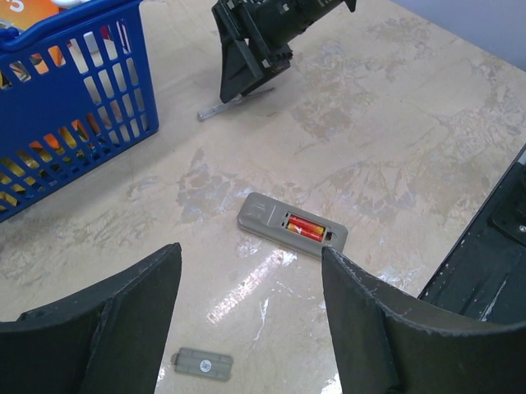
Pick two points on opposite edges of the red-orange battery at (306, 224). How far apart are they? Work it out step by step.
Actual size ≈ 4.3 cm
Endpoints: (290, 218), (323, 232)
Apparent size = √((323 − 290)² + (232 − 218)²) = 36 px
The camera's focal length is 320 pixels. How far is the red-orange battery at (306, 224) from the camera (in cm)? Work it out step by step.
Depth = focal length × actual size ÷ apparent size = 320 × 4.3 ÷ 36 = 38.2 cm
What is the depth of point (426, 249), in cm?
39.8
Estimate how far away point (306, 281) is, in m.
0.372
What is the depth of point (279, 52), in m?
0.418
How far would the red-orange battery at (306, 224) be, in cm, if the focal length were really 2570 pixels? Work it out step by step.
Depth = focal length × actual size ÷ apparent size = 2570 × 4.3 ÷ 36 = 307.0 cm
